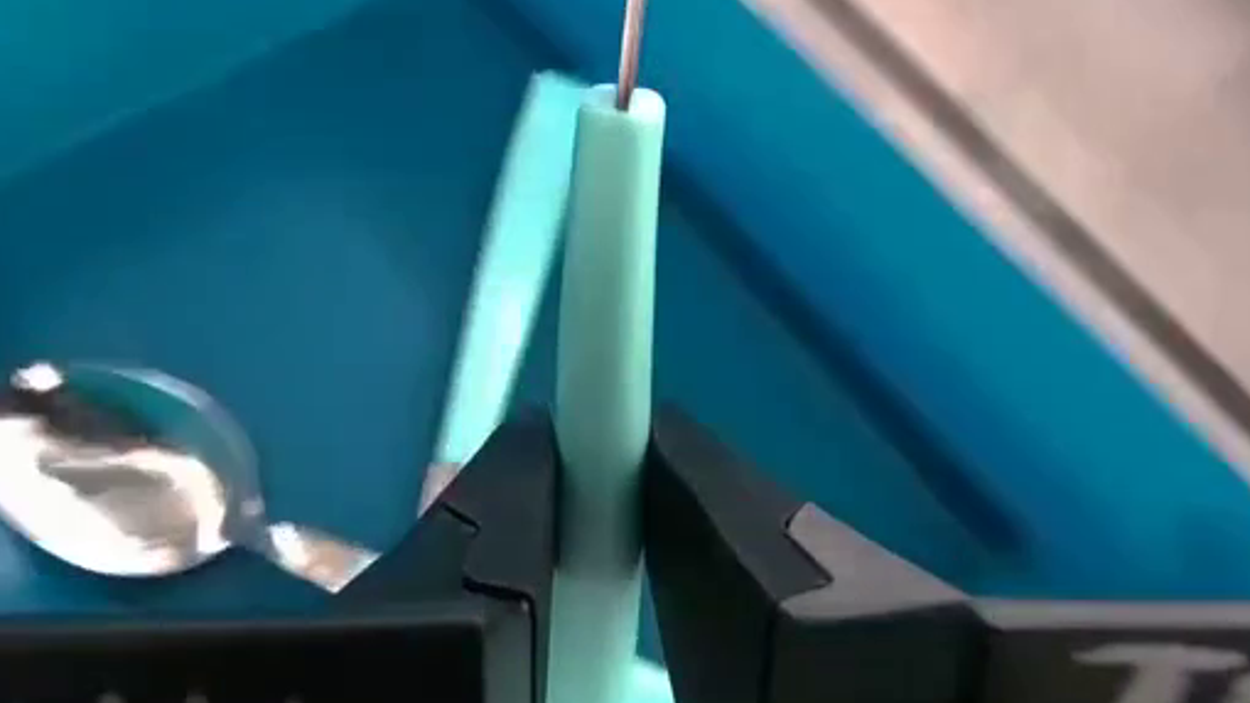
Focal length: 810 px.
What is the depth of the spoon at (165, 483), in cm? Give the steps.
True size: about 4.1 cm
Endpoints: (159, 574), (173, 378)
Apparent size = sqrt((173 - 159)^2 + (574 - 378)^2) = 196 px
Depth = focal length * true size / apparent size = 810 * 4.1 / 196 = 16.9 cm
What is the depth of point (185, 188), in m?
0.206
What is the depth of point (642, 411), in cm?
9.0
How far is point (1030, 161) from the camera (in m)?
0.256
